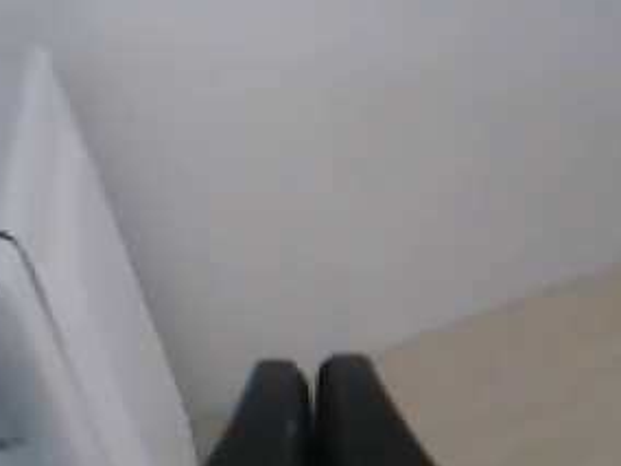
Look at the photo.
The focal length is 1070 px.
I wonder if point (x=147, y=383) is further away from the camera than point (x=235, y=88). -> Nope.
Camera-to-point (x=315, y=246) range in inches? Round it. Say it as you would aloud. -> Twenty-six inches.
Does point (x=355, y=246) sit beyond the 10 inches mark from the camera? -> Yep.
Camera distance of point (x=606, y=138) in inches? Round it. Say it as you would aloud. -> Twenty-seven inches.
